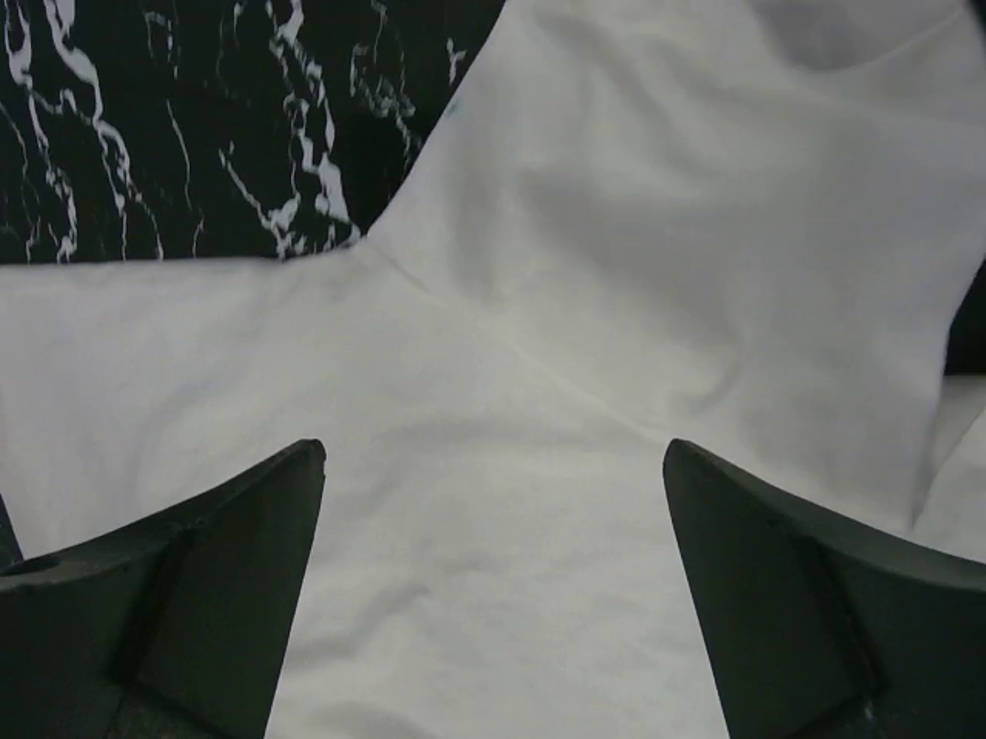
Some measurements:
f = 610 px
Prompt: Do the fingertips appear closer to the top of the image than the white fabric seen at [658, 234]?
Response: no

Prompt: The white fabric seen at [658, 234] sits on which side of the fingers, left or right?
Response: right

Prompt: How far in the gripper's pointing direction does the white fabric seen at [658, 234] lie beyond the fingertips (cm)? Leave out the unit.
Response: 11.8

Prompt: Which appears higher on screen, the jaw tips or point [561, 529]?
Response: the jaw tips

